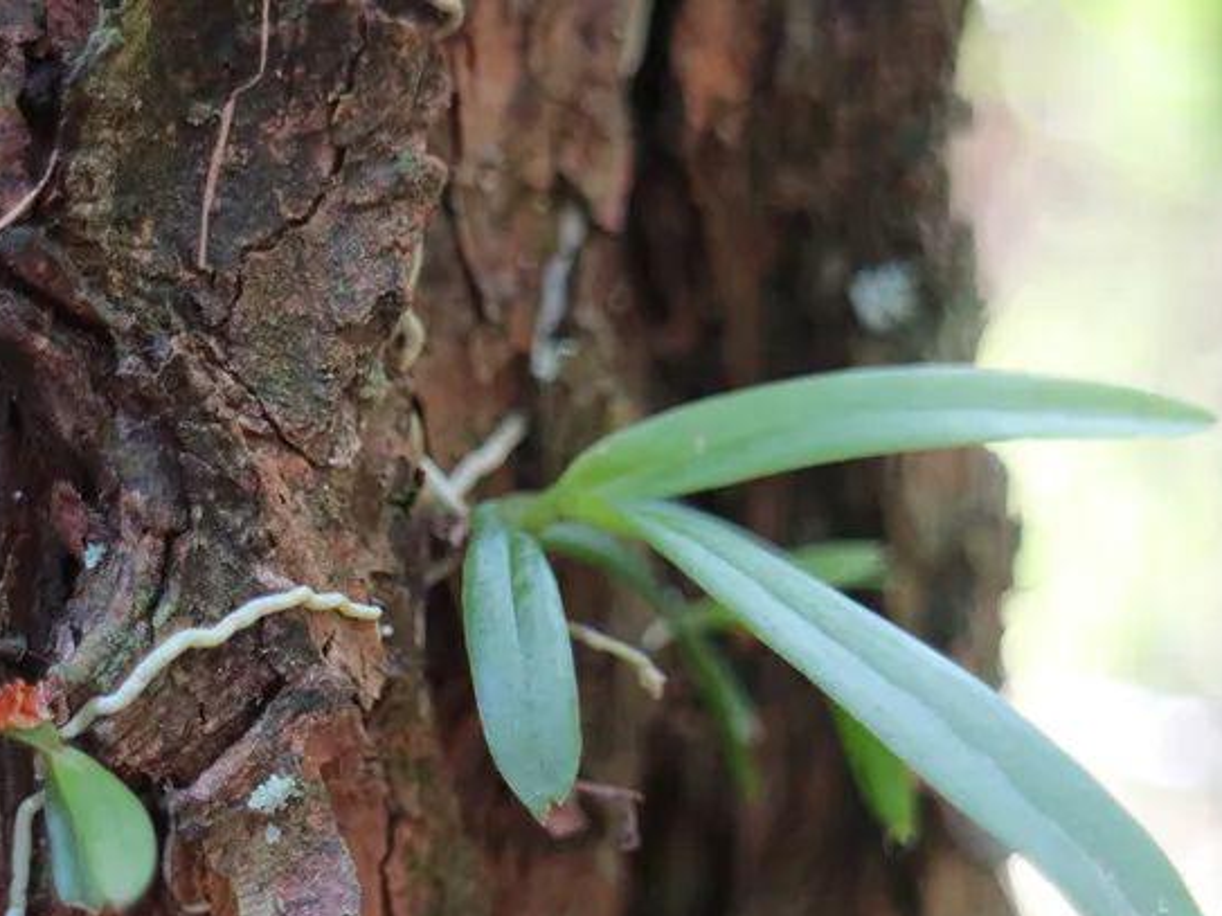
1. How much does the green leaf at (854, 426) measure along its longest side?
Options: 4.1 inches | 2.5 inches
2.5 inches
2. Camera-to-white aerial root at (208, 642) range?
Options: 3.4 inches | 4.9 inches | 10.2 inches | 7.1 inches
7.1 inches
3. How much distance lies between the white aerial root at (208, 642) and the green leaf at (854, 426), point to point?
Options: 2.6 inches | 4.3 inches | 1.5 inches
2.6 inches
